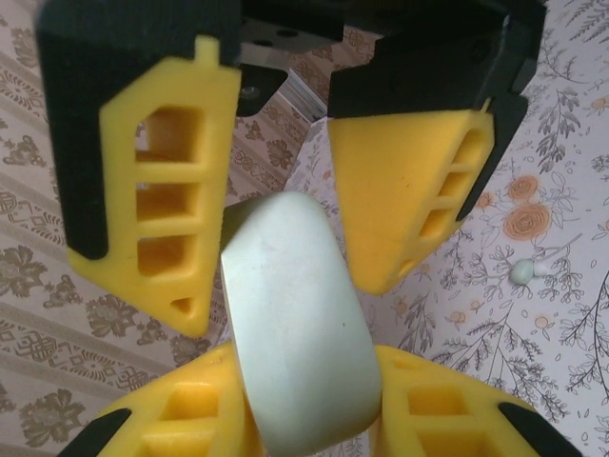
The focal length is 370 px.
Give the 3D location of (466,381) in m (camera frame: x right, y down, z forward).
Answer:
(0.030, 0.029, 0.070)

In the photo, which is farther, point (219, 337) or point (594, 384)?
point (219, 337)

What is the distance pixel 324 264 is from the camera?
0.07 meters

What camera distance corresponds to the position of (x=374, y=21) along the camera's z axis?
3.70 inches

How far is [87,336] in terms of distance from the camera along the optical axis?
515mm

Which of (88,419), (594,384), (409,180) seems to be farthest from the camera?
(88,419)

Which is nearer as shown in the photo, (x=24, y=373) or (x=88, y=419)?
(x=24, y=373)

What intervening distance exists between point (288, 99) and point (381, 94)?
2.489 ft

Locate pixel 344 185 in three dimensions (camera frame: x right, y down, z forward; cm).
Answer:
(1.3, -1.5, 12.8)

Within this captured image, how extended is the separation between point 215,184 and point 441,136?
0.06m

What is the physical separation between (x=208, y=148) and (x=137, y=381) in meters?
0.59

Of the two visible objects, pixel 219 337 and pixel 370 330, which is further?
pixel 219 337

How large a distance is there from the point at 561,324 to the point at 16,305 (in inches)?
23.44

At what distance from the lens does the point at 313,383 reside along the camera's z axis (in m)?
0.06

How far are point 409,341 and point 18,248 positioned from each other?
49.8 centimetres

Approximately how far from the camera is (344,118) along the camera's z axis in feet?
0.42

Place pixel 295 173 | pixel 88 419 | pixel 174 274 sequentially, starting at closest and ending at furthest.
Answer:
pixel 174 274
pixel 88 419
pixel 295 173

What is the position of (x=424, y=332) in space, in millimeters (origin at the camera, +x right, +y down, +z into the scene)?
(110, 97, 348)

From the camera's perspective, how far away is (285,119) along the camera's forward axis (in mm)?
821

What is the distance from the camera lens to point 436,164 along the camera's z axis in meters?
0.10

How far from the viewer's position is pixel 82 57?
4.4cm

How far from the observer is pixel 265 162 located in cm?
76.8
